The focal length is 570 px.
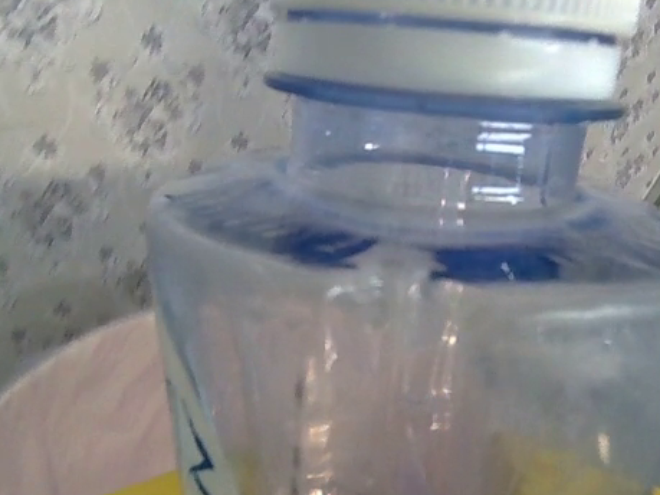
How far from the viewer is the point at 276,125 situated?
0.389 m

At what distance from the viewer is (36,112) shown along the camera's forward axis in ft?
1.044

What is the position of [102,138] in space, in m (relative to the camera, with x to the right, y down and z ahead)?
(-0.134, -0.064, 0.343)

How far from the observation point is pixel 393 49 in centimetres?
6.4

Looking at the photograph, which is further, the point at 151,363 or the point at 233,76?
the point at 233,76

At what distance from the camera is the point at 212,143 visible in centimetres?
37.7

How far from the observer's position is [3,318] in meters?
0.390

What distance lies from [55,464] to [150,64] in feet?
0.729

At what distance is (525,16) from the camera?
0.196ft

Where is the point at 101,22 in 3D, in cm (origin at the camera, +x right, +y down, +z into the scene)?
(-11.9, -11.8, 30.4)

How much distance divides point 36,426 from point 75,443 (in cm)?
3.8

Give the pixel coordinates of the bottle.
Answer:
[429, 351]

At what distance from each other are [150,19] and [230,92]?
0.064 m

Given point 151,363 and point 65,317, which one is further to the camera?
point 65,317

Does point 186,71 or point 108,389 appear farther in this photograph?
point 186,71

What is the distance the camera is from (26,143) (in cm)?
32.6

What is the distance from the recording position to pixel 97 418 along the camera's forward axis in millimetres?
310

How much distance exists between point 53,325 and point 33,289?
38 mm
